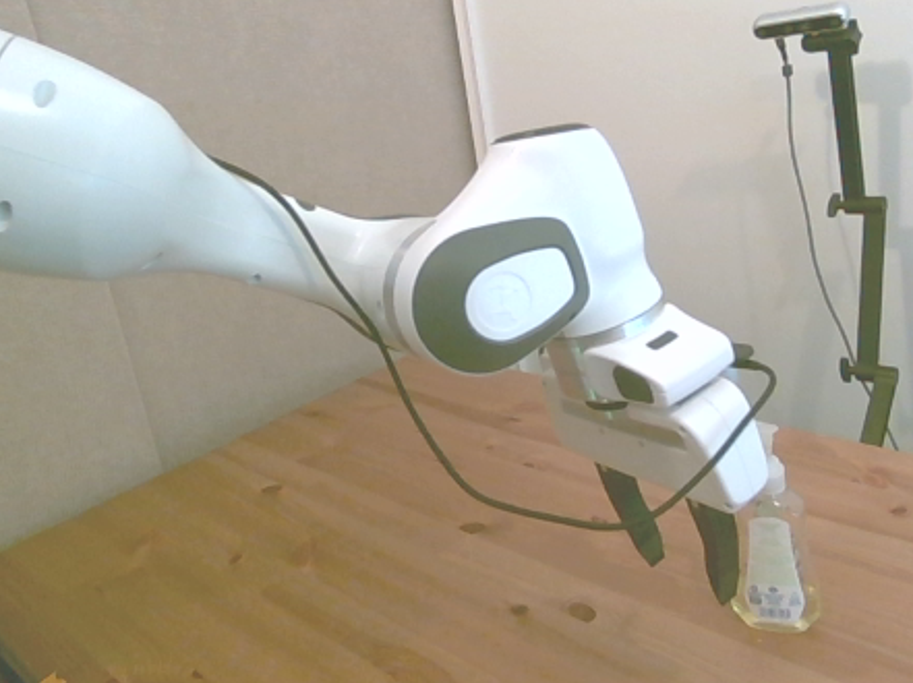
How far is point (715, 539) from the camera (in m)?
0.539
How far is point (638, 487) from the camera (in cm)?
62.7
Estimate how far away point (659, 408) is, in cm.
49.8
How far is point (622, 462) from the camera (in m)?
0.583
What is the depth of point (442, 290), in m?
0.450
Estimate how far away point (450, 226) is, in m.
0.471
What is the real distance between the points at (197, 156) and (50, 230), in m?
0.099
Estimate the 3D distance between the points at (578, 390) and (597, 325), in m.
0.052
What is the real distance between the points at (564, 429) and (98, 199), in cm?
38.5
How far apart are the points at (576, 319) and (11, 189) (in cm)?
30.6
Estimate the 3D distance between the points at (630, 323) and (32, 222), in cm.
32.6
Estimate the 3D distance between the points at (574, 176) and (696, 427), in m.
0.166
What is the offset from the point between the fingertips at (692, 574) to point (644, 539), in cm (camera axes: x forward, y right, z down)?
2.6, -3.2, -1.7
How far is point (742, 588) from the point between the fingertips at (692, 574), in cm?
4.7
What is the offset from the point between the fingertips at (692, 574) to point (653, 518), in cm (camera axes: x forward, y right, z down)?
3.0, -2.5, -3.2
